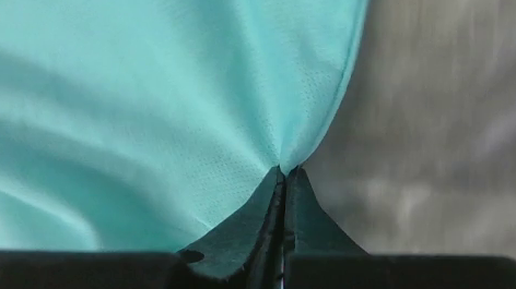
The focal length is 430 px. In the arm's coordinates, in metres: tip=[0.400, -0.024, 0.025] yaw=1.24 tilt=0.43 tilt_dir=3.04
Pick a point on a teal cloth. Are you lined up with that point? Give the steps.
Teal cloth: pixel (154, 20)
Where the gripper would land: (289, 167)
Offset right in the image ≈ -0.047 m
Offset up in the image ≈ 0.050 m
Image right, in the arm's axes = (cos(yaw), sin(yaw)) = (cos(1.24), sin(1.24)) = (0.325, 0.946)
Image up, in the arm's axes = (-sin(yaw), cos(yaw)) = (-0.946, 0.325)
Move = offset right × image right + offset up × image up = -0.047 × (0.325, 0.946) + 0.050 × (-0.946, 0.325) = (-0.063, -0.028) m
Target = tip + move = (0.400, -0.024) + (-0.063, -0.028) = (0.337, -0.052) m
Length of the move = √((-0.063)² + (-0.028)²) = 0.069 m
Lined up (within 0.02 m)? 0.069 ≥ 0.02, so no
